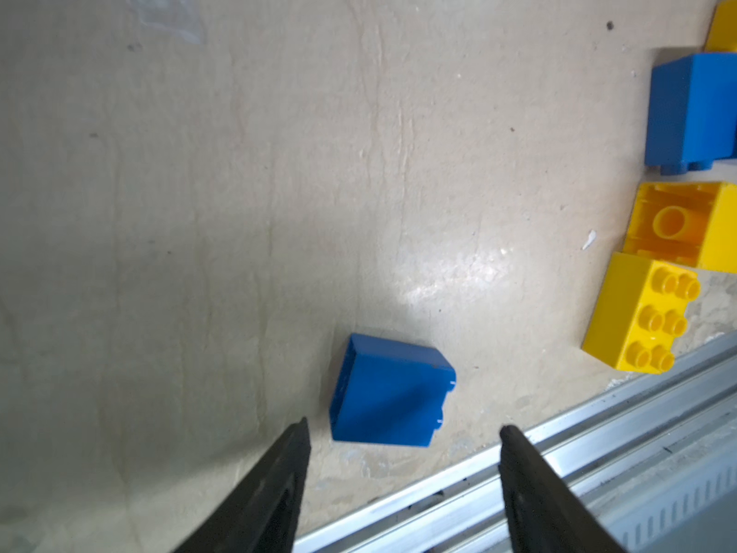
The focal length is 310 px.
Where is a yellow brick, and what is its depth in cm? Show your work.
Pixel: (637, 323)
Opposite edges: (623, 370), (660, 261)
Apparent size = sqrt((660 - 623)^2 + (370 - 261)^2) = 115 px
Actual size: about 4.8 cm
Distance from the camera = focal length * actual size / apparent size = 310 * 4.8 / 115 = 12.9 cm
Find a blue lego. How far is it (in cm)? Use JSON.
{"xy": [397, 379], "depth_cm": 11.0}
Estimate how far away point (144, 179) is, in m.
0.088
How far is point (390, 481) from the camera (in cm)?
13.7
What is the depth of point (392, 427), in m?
0.113
